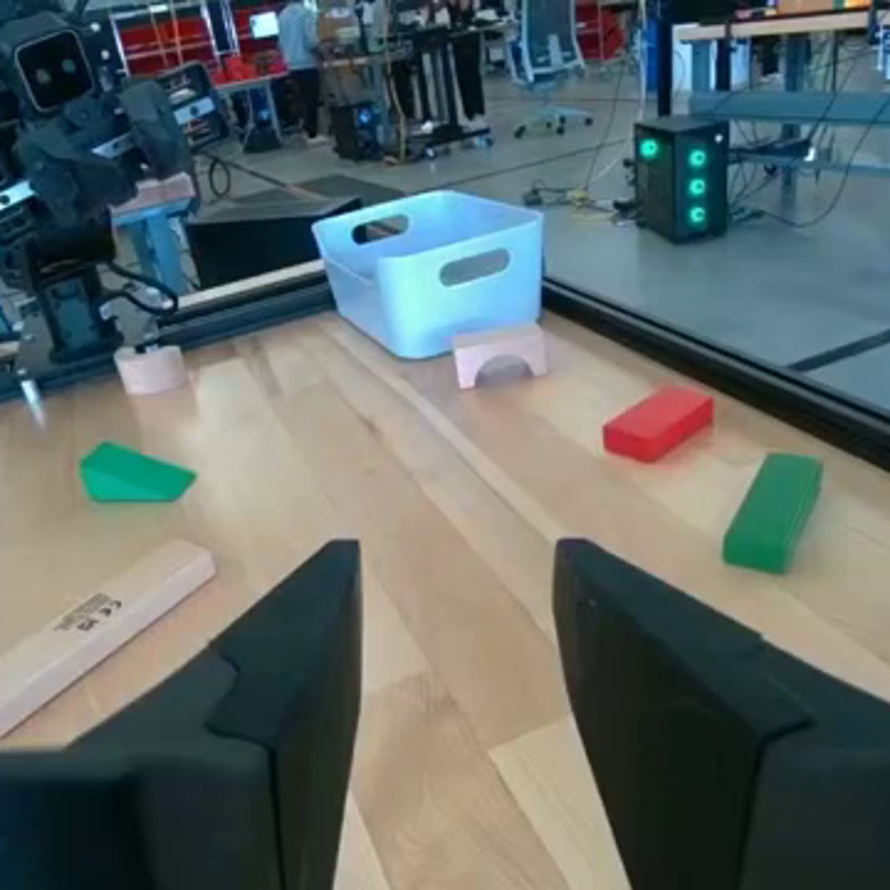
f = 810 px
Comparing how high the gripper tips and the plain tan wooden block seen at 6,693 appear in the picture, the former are higher.
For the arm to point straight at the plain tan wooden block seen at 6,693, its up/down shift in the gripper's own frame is 159 millimeters down.
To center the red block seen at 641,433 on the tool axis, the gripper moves 122 millimeters right and 92 millimeters down.
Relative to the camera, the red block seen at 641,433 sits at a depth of 433 millimeters.
